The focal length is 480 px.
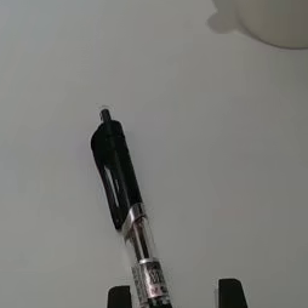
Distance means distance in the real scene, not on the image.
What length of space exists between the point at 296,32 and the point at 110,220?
12.5 cm

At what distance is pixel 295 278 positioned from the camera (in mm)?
187

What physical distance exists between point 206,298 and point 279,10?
132 mm

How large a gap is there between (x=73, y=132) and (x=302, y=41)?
12.0cm

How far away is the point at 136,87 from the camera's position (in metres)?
0.231

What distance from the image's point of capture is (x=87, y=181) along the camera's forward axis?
20.7 centimetres

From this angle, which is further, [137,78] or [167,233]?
[137,78]

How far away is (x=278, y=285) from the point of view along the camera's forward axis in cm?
18.6

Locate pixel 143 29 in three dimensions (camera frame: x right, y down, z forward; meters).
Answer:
(-0.005, -0.065, 0.248)

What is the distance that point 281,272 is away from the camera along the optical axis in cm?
18.9

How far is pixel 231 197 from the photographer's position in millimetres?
203

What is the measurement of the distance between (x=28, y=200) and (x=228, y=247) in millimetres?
86

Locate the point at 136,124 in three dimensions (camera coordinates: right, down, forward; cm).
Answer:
(-0.8, -1.4, 22.0)

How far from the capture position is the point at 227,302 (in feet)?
0.532

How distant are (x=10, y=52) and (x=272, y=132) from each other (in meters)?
0.136

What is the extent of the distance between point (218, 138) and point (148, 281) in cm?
7.3

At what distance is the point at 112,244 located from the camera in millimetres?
194

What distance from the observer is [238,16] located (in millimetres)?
252

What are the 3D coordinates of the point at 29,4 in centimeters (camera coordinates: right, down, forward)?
(-6.8, -8.2, 25.8)

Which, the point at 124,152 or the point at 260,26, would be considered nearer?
the point at 124,152

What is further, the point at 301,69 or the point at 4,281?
the point at 301,69
